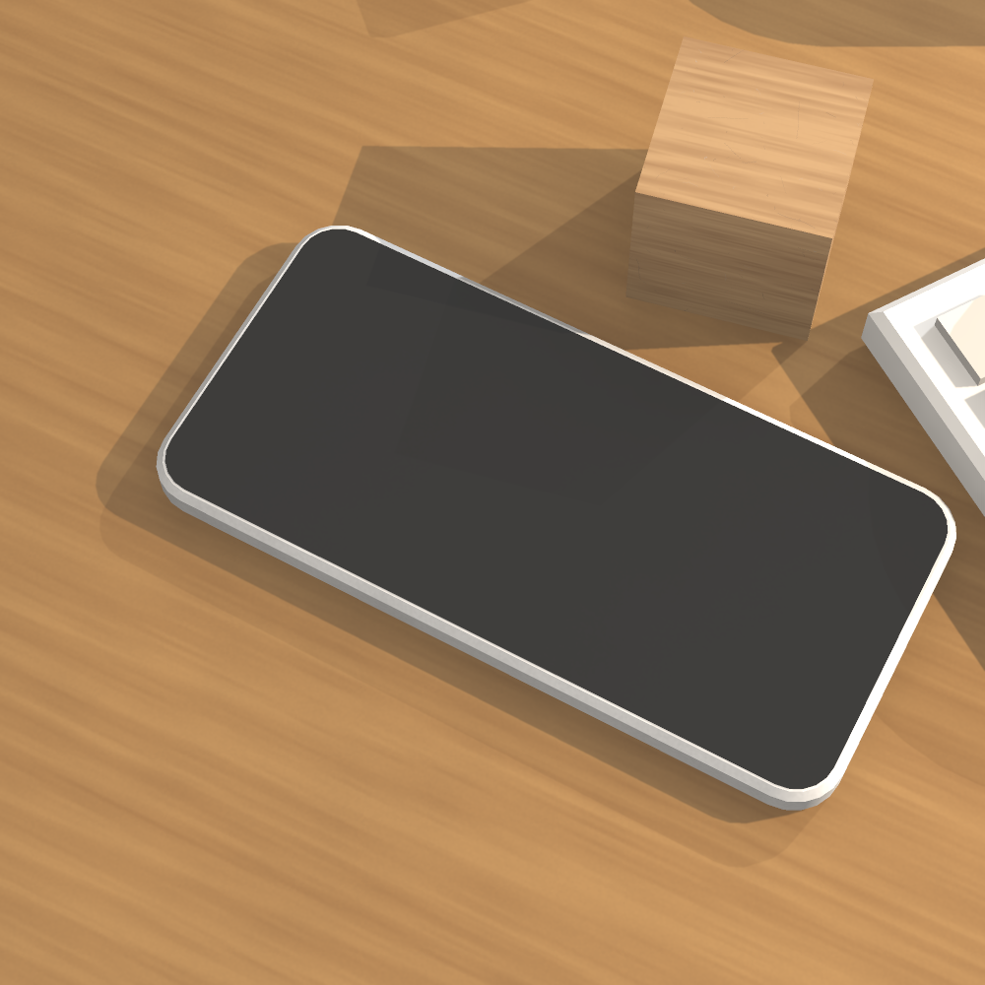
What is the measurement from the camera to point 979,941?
39.3cm

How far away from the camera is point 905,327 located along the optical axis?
43.4cm

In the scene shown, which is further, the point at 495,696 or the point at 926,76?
the point at 926,76

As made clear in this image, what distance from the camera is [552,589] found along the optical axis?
41.6cm

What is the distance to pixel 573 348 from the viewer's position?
0.440 m

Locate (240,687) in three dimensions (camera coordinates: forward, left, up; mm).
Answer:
(416, 49, -38)

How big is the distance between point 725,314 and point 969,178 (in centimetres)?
6.6

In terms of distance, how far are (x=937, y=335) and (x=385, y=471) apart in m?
0.115

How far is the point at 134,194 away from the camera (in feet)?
1.532

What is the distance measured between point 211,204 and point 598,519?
4.53 inches

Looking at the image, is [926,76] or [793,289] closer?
[793,289]

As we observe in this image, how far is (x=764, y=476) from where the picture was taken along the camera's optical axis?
0.426 m

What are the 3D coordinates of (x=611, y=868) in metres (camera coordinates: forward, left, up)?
(0.400, -0.022, -0.070)

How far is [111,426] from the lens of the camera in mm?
442

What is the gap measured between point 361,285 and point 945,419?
0.403 ft

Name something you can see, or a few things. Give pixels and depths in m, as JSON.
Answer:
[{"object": "phone", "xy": [563, 512], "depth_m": 0.423}]

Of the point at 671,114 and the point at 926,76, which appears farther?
the point at 926,76

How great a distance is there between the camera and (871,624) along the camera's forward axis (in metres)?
0.412
